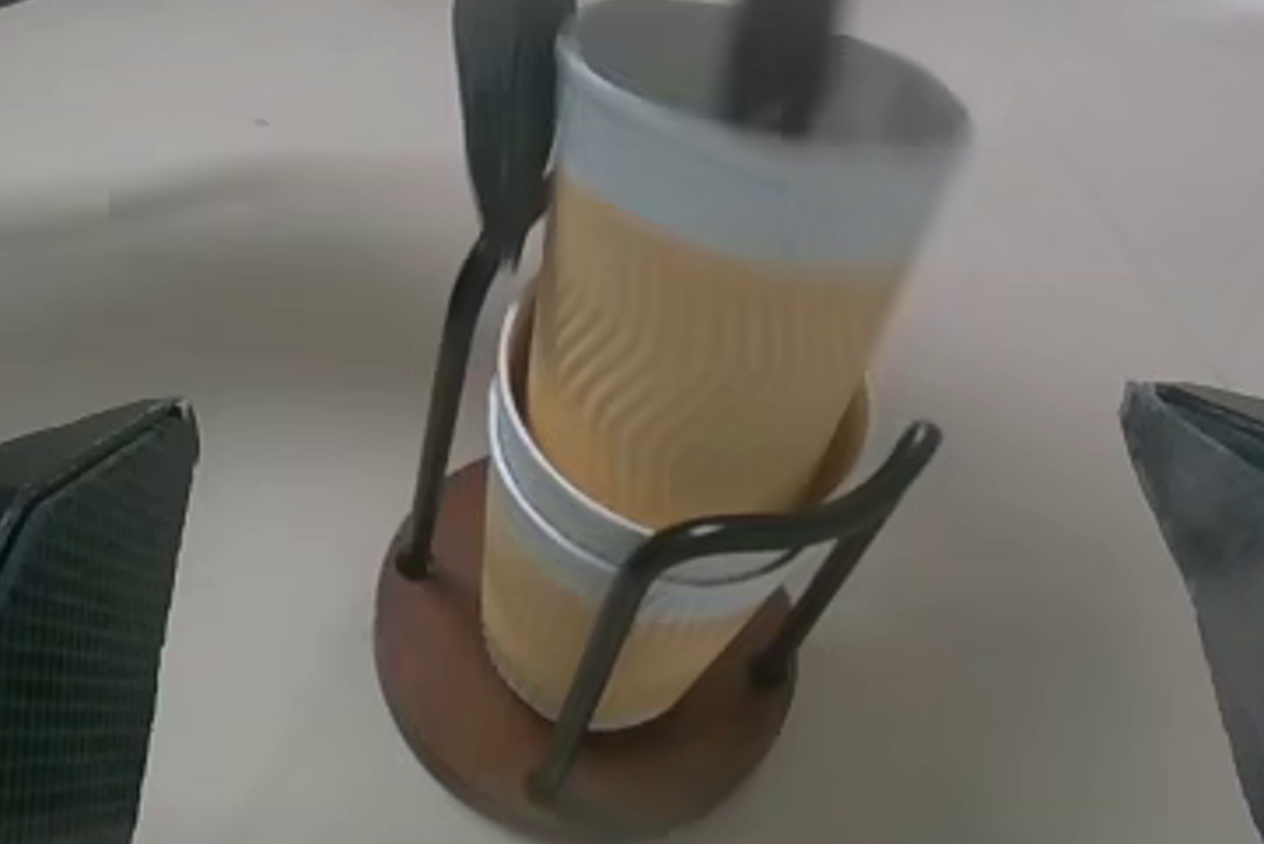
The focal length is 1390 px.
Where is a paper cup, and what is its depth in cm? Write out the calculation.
Pixel: (723, 264)
Opposite edges: (547, 231), (887, 316)
Apparent size = √((887 - 547)² + (316 - 231)²) = 350 px
Actual size ≈ 5.7 cm
Depth = focal length × actual size / apparent size = 1390 × 5.7 / 350 = 22.6 cm
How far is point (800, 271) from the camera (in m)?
0.21
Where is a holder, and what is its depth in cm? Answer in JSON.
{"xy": [544, 779], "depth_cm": 29.8}
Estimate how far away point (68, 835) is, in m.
0.07
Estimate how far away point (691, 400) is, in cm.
22.8
